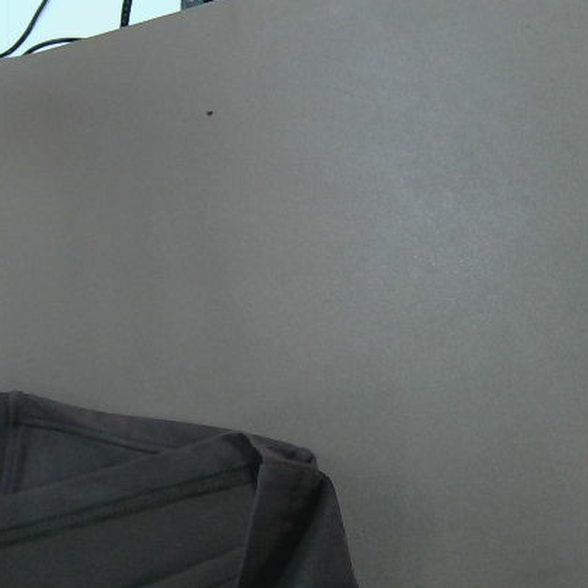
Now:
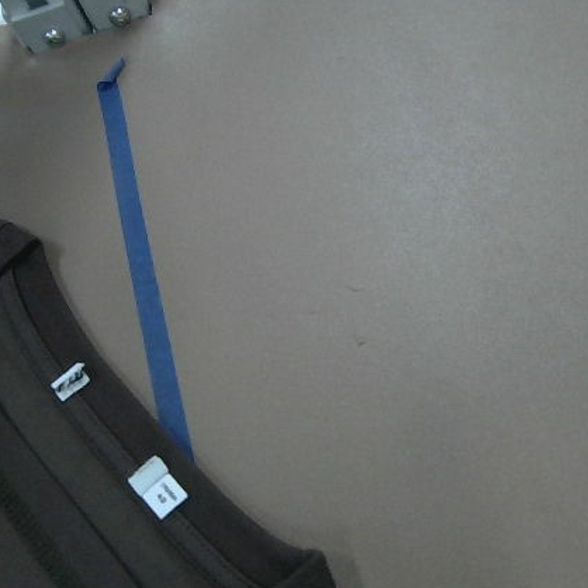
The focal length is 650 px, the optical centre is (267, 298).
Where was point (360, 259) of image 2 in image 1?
[40, 334]
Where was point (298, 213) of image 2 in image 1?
[6, 291]
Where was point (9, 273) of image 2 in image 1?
out of view
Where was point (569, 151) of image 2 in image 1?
[213, 256]
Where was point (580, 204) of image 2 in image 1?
[208, 302]
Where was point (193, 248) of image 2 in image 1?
out of view
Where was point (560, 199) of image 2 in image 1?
[195, 296]
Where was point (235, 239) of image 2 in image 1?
out of view
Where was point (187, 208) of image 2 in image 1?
out of view
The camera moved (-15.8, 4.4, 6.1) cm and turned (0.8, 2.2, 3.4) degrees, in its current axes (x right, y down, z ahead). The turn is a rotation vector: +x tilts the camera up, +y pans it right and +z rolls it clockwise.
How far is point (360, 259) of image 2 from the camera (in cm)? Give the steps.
Match in image 1: (40, 334)
Lens distortion: small
With the camera's turn undone = (40, 334) rotated by (-0.8, -2.2, -3.4) degrees = (14, 358)
Parallax in x = 14 − 360 = -346 px
Pixels from centre = 14 − 267 = -253 px
Depth = (focal length × move right − pixels from centre × move ahead) ÷ parallax = (650 × (-15.8) − (-253) × 6.1) ÷ (-346) = (-10270 − (-1543.3)) ÷ (-346) = -8726.7 ÷ (-346) = 25.2 cm
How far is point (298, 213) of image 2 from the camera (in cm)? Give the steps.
Match in image 1: (6, 291)
Lens distortion: small
With the camera's turn undone = (6, 291) rotated by (-0.8, -2.2, -3.4) degrees = (-23, 317)
Parallax in x = -23 − 298 = -321 px
Pixels from centre = -23 − 267 = -290 px
Depth = (focal length × move right − pixels from centre × move ahead) ÷ parallax = (650 × (-15.8) − (-290) × 6.1) ÷ (-321) = (-10270 − (-1769)) ÷ (-321) = -8501 ÷ (-321) = 26.5 cm
